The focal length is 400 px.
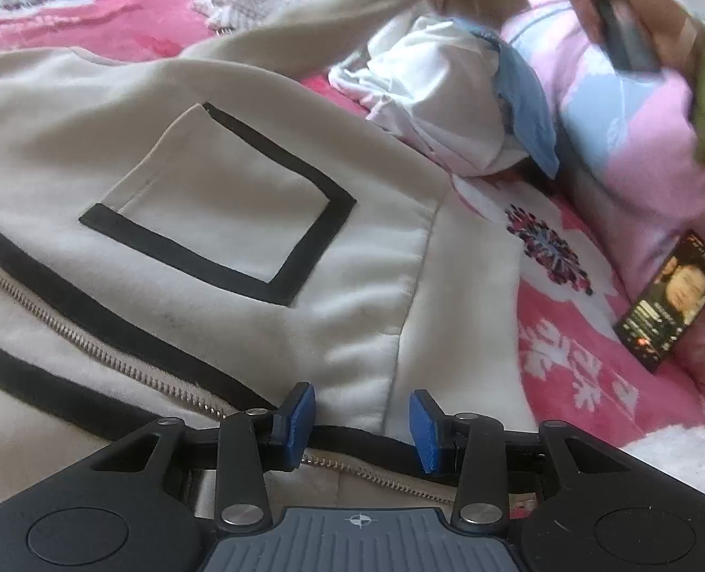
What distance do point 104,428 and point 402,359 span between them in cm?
13.7

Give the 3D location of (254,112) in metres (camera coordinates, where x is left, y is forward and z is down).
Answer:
(0.064, 0.240, -0.114)

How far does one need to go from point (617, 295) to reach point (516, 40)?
0.537 m

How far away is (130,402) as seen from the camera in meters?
0.129

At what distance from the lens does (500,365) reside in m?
0.213

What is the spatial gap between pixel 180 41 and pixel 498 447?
538 mm

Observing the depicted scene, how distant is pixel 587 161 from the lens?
1.477 feet

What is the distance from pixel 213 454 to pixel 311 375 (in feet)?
0.268

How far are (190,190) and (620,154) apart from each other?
1.556 ft

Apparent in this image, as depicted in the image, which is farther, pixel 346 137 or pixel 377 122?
pixel 377 122

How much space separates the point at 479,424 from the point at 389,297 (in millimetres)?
124

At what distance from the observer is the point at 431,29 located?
15.55 inches

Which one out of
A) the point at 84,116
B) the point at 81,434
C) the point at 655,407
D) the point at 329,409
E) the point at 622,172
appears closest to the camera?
the point at 81,434

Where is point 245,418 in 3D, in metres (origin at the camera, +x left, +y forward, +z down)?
(0.028, 0.099, 0.035)

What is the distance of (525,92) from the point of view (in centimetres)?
39.7

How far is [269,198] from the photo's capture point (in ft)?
0.735

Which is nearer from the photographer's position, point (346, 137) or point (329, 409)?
point (329, 409)

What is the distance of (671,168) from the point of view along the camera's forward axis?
1.098 feet

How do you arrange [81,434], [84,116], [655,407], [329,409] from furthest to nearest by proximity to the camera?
[655,407] → [84,116] → [329,409] → [81,434]

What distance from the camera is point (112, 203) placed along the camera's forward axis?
0.589 ft

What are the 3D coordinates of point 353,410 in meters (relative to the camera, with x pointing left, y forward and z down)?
(0.000, 0.165, 0.053)

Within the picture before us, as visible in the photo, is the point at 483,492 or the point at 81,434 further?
the point at 81,434

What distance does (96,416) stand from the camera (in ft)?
0.394
